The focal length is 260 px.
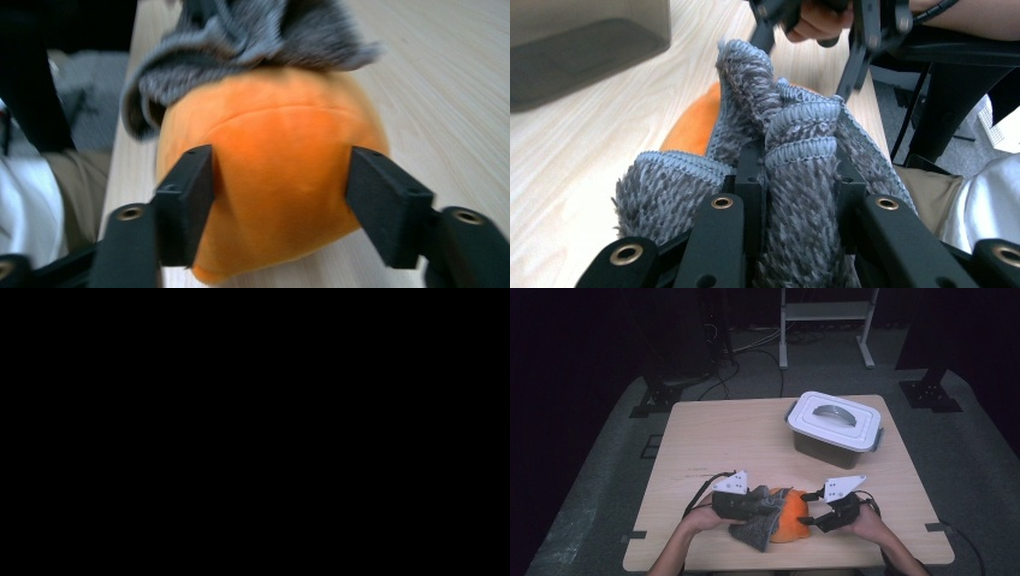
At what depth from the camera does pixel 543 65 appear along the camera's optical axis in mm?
273

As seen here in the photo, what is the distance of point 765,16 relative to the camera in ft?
0.55

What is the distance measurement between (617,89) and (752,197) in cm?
26.1

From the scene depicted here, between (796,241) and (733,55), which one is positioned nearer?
(796,241)

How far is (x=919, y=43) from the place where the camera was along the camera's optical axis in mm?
305

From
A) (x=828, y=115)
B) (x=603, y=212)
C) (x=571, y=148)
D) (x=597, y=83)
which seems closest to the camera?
(x=828, y=115)

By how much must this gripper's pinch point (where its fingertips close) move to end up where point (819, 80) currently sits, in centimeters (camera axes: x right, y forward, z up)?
(5.8, 21.0, 8.6)

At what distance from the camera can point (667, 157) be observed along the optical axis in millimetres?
94

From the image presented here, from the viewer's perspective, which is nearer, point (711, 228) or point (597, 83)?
point (711, 228)

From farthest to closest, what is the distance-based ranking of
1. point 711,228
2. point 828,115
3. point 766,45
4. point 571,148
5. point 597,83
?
point 597,83
point 571,148
point 766,45
point 828,115
point 711,228

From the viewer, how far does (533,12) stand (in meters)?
0.29

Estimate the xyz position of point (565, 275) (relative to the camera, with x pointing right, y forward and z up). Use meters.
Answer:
(-0.123, 0.160, -0.081)

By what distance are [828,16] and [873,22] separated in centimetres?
6.8

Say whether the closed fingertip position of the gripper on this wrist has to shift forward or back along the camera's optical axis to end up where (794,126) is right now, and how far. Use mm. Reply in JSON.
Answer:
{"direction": "back", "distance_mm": 29}

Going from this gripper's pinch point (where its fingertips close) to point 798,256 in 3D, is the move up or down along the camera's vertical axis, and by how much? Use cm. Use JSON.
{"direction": "down", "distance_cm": 2.4}

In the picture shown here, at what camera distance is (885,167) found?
100 millimetres

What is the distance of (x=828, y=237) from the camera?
7.3cm

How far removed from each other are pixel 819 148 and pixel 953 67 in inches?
16.09

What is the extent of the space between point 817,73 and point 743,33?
0.13 meters

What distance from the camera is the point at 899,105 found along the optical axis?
1381 millimetres

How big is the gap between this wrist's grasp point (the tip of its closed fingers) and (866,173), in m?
0.03

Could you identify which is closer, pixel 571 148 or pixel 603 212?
pixel 603 212

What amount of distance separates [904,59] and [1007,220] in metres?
0.21

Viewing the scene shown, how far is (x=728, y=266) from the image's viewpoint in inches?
1.99

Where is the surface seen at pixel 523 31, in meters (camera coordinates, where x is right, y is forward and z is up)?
(-0.265, 0.286, 0.124)

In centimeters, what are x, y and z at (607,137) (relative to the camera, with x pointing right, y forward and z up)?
(-14.2, 23.3, 0.6)

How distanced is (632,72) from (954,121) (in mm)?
497
